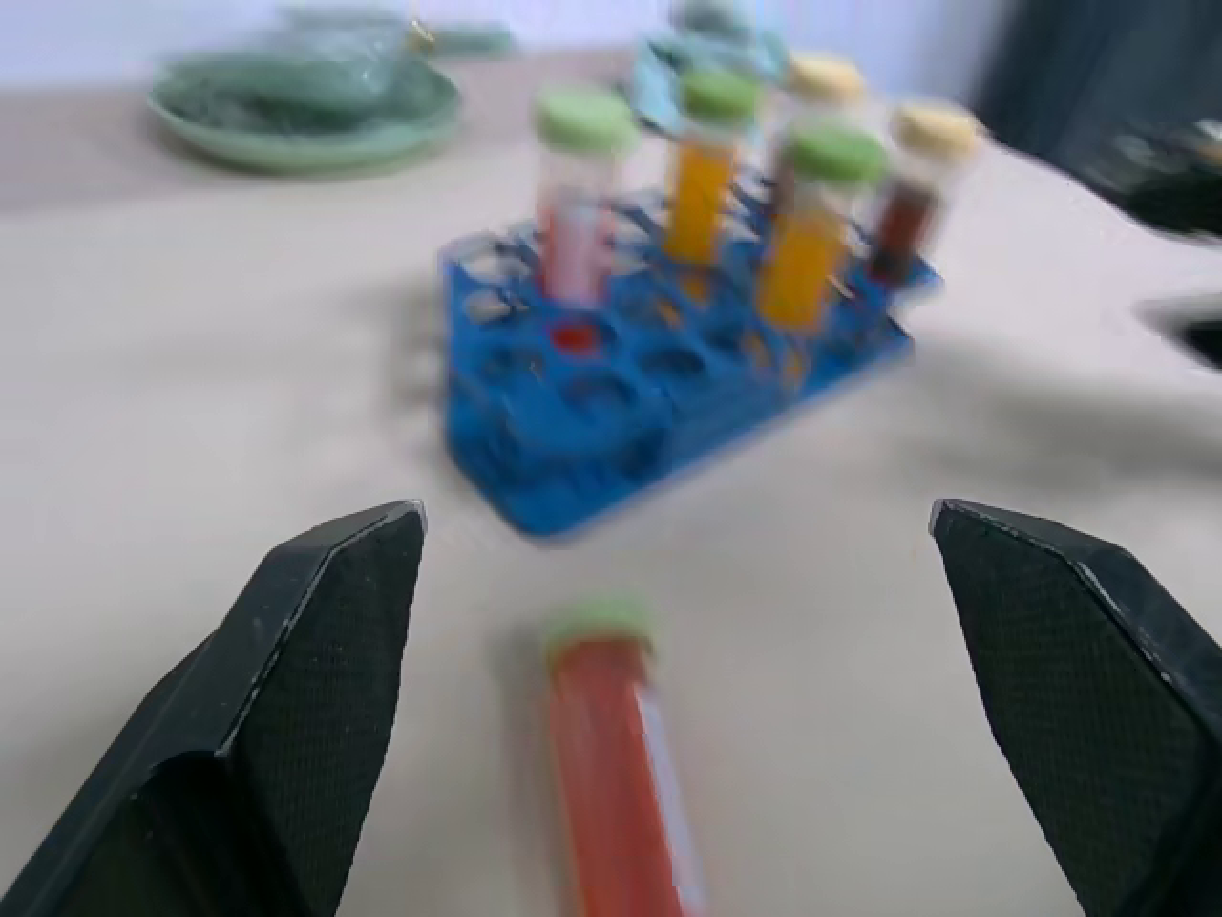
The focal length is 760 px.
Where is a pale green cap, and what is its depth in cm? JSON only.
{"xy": [579, 119], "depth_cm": 25.9}
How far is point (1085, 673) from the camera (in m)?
0.071
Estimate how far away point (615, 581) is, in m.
0.265
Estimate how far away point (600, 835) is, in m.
0.188
